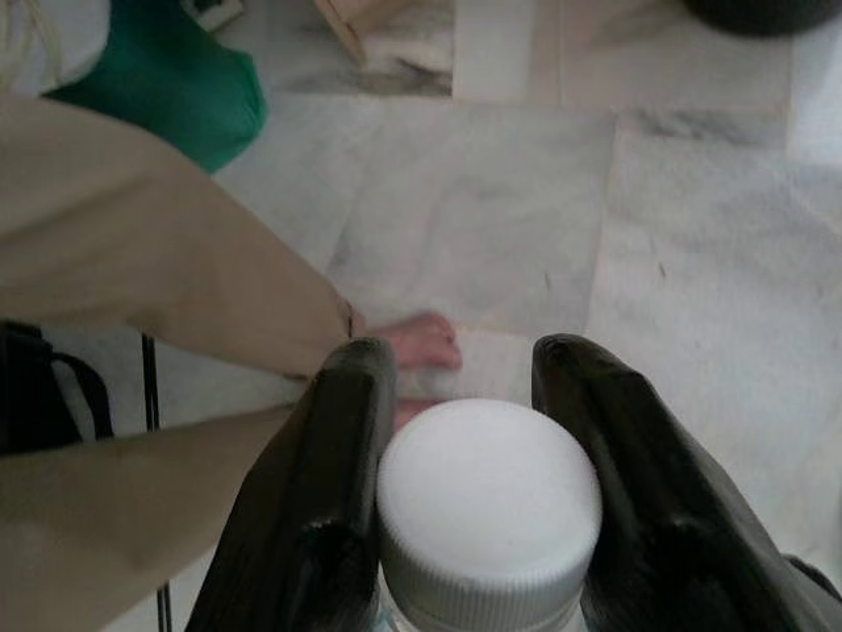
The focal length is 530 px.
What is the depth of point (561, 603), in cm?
6.0
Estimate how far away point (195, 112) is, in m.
0.785
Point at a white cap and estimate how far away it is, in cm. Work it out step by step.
Position in the image: (488, 499)
Opposite edges: (380, 515), (601, 515)
Size in pixels = 601 - 380 = 221 px
Physical size ~ 2.6 cm
Depth = focal length * physical size / size in pixels = 530 * 2.6 / 221 = 6.2 cm
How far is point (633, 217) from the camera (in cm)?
67.8
